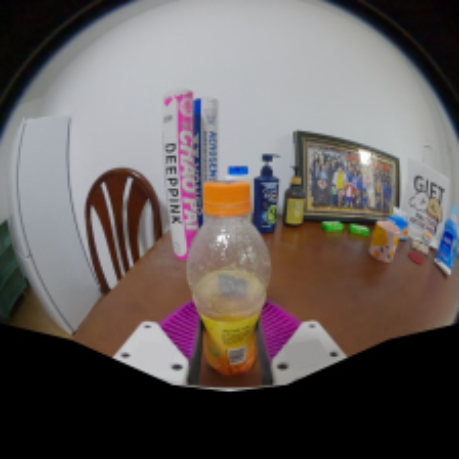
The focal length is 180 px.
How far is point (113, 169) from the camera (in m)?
0.604
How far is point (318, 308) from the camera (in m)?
0.262
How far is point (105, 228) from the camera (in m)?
0.644
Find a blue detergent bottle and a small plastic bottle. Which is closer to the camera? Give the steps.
Blue detergent bottle: at (267, 185), depth: about 49.9 cm
Small plastic bottle: at (228, 263), depth: about 10.1 cm
Depths: 10.1 < 49.9
Closer: small plastic bottle
